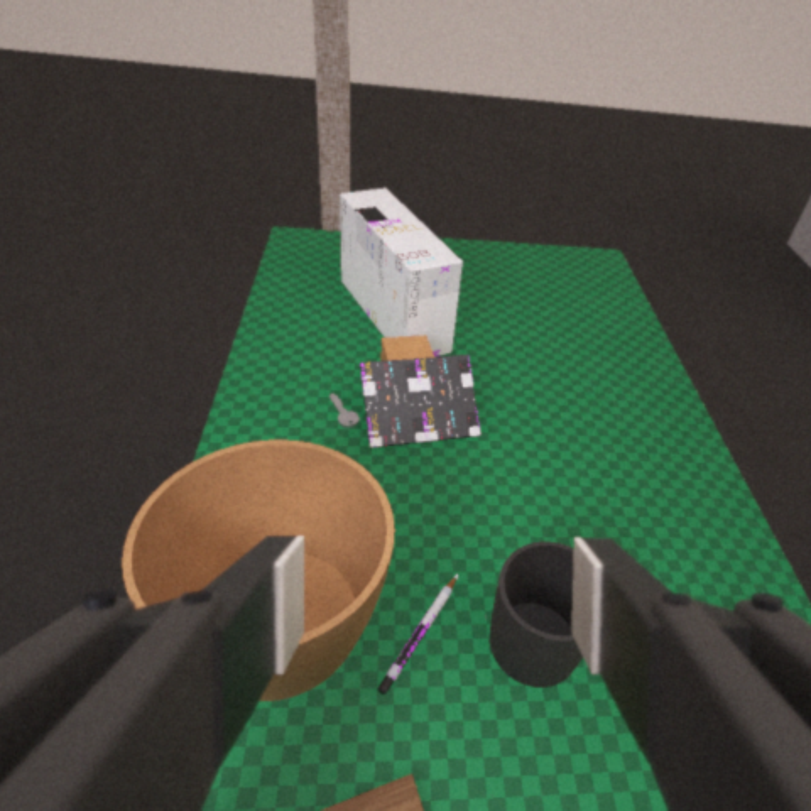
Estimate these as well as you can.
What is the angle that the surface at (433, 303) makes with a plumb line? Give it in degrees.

0

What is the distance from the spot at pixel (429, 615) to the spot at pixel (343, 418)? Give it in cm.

22.5

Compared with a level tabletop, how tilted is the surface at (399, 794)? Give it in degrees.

0

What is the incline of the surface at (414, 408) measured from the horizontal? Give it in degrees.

36

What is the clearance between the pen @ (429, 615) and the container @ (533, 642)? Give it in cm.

3.7

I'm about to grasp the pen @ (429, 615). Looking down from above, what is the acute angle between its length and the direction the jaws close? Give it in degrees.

61

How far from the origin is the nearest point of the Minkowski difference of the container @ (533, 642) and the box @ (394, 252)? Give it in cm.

29.9

